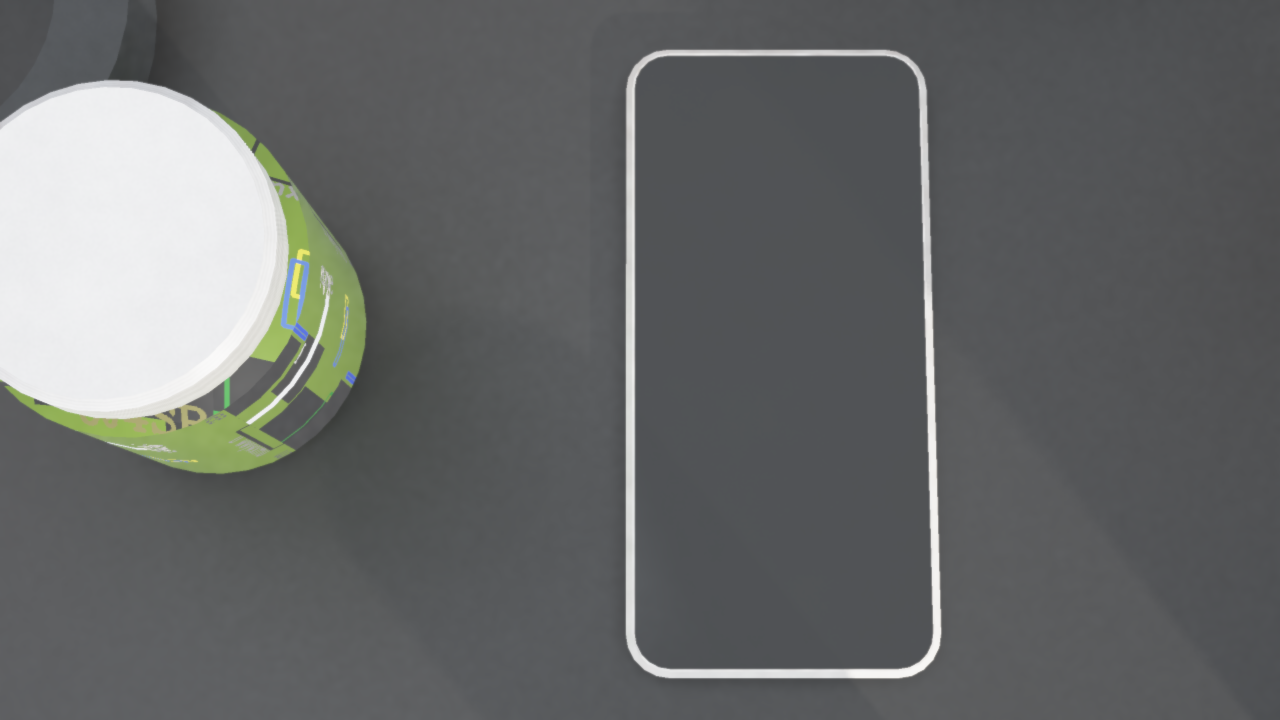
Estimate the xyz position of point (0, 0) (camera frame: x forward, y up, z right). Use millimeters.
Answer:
(444, 90, -160)

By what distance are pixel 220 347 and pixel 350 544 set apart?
10.4cm

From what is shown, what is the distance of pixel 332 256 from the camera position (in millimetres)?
384

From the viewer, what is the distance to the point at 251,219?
1.092 feet

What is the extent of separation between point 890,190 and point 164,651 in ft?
0.670

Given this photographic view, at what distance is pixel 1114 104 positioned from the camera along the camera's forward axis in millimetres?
439

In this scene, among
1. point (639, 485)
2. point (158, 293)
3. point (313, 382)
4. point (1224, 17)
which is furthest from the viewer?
point (1224, 17)

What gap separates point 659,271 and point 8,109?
157mm

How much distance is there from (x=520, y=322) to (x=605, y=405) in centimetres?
2.9

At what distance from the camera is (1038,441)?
1.398ft

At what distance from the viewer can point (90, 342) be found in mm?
329

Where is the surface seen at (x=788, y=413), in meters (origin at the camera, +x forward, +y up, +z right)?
(0.419, -0.013, 0.035)

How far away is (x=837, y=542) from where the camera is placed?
0.414 meters

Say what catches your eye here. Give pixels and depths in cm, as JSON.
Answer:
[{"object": "jar", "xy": [168, 281], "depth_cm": 33.1}]

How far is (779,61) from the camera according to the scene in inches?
17.03

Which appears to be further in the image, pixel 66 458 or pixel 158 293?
pixel 66 458

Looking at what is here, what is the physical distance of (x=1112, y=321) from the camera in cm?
43.1

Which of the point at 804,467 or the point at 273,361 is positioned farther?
the point at 804,467
